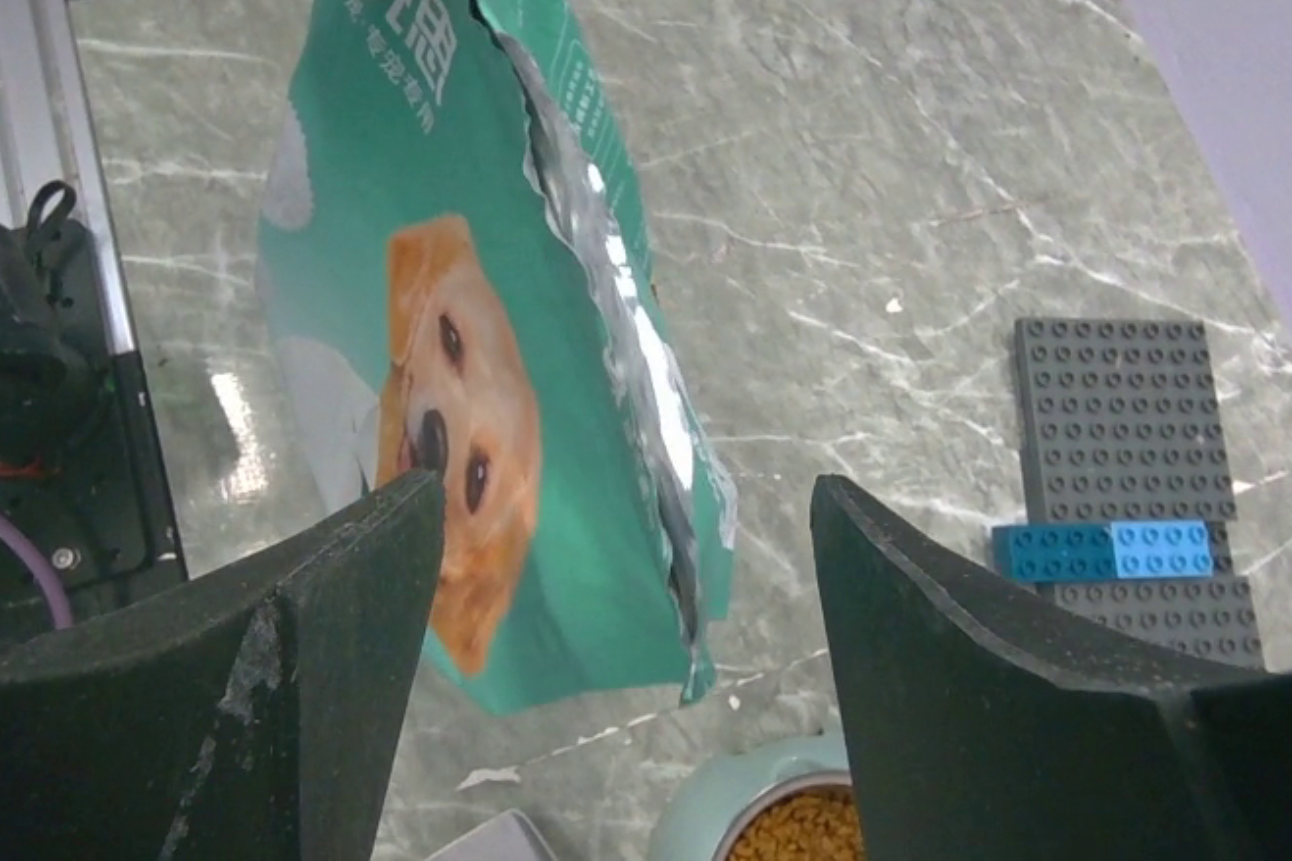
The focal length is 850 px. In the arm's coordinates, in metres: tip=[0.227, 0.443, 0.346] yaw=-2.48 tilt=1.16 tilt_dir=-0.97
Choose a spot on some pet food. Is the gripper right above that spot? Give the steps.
Pet food: pixel (477, 359)
Where the gripper would land: (623, 493)
Error right in the picture ≈ -0.030 m
Error up in the picture ≈ 0.036 m
Picture right, in the arm's axes = (cos(yaw), sin(yaw)) = (cos(-2.48), sin(-2.48)) = (-0.789, -0.614)
Picture up, in the arm's axes = (-sin(yaw), cos(yaw)) = (0.614, -0.789)
Move = error right × picture right + error up × picture up = -0.030 × (-0.789, -0.614) + 0.036 × (0.614, -0.789) = (0.046, -0.010) m
Target = tip + move = (0.227, 0.443) + (0.046, -0.010) = (0.273, 0.433) m
Distance to move = √(0.046² + (-0.010)²) = 0.047 m
Lined up (within 0.02 m)? 0.047 ≥ 0.02, so no
